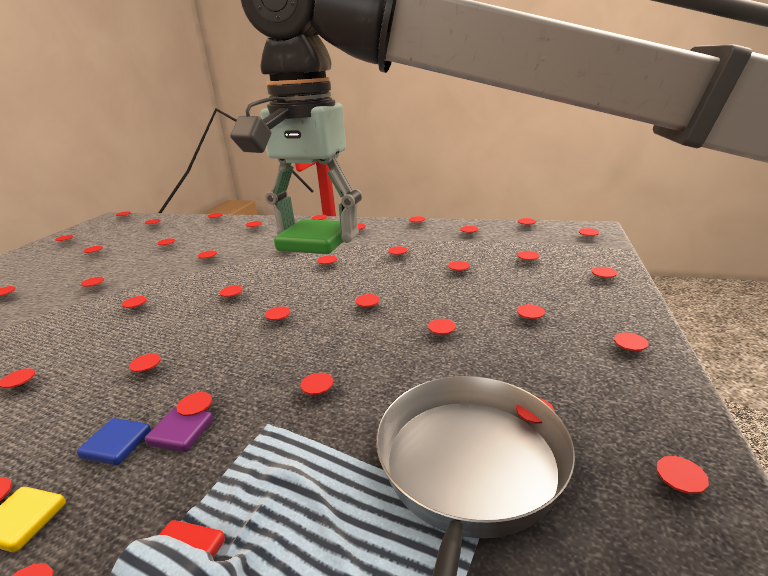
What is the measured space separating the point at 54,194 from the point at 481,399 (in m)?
1.955

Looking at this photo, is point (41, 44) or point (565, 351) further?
point (41, 44)

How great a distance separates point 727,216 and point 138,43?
308.1 centimetres

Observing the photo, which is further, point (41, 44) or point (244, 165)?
point (244, 165)

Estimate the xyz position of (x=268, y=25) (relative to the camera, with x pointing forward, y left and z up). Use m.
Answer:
(0.407, 0.104, 0.236)

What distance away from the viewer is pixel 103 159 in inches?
80.37

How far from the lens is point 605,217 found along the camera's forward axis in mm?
2503

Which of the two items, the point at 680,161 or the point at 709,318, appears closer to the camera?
the point at 709,318

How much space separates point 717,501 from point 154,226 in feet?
5.542

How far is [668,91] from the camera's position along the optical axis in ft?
1.266

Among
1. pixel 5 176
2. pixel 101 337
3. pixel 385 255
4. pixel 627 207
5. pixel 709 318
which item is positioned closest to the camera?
pixel 101 337

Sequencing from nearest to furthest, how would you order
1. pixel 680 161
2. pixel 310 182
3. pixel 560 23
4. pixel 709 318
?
pixel 560 23 < pixel 709 318 < pixel 680 161 < pixel 310 182

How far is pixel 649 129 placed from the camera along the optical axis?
2262mm

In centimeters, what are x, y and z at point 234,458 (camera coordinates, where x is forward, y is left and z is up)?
(62.0, 20.5, -23.3)

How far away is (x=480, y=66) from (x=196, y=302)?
0.866 meters

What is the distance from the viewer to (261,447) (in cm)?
63.3

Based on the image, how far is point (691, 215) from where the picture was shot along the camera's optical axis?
94.00 inches

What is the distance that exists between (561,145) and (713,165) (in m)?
0.732

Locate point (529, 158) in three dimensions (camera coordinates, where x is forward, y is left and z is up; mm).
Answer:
(2466, -792, 705)

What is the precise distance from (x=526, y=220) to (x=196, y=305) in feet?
3.066

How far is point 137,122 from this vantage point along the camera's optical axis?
221.3 cm

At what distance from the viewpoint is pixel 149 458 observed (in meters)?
0.630

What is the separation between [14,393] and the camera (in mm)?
785
